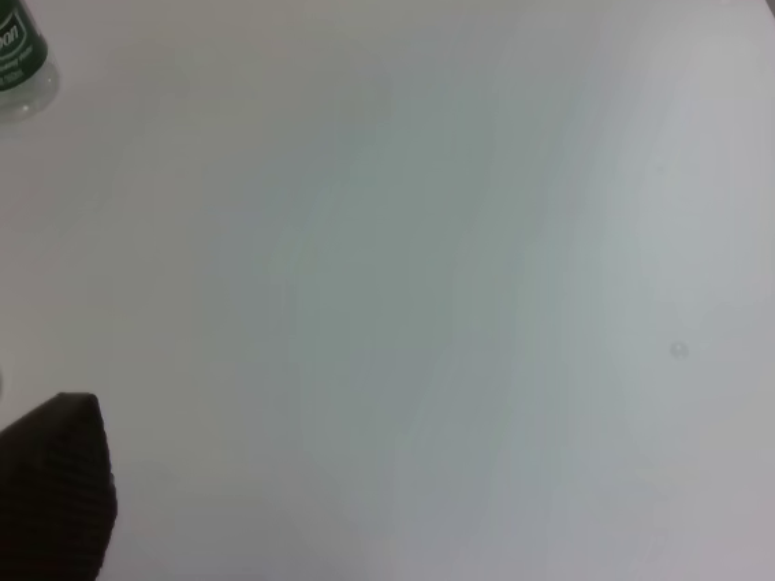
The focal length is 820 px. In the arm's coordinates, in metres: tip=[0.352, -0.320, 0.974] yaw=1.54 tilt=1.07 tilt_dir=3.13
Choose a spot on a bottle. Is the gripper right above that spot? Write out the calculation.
Bottle: pixel (29, 71)
Going straight down, the gripper lands: below the picture
Gap right in the picture ≈ -0.229 m
Gap up in the picture ≈ 0.313 m
Picture right, in the arm's axes = (cos(yaw), sin(yaw)) = (cos(1.54), sin(1.54)) = (0.031, 1.000)
Picture up, in the arm's axes = (-sin(yaw), cos(yaw)) = (-1.000, 0.031)
Move = gap right · picture right + gap up · picture up = -0.229 · (0.031, 1.000) + 0.313 · (-1.000, 0.031) = (-0.320, -0.219) m
Target = tip + move = (0.352, -0.320) + (-0.320, -0.219) = (0.032, -0.539) m
Length of the move = √((-0.320)² + (-0.219)²) = 0.388 m
Lined up (within 0.02 m)? 0.388 ≥ 0.02, so no
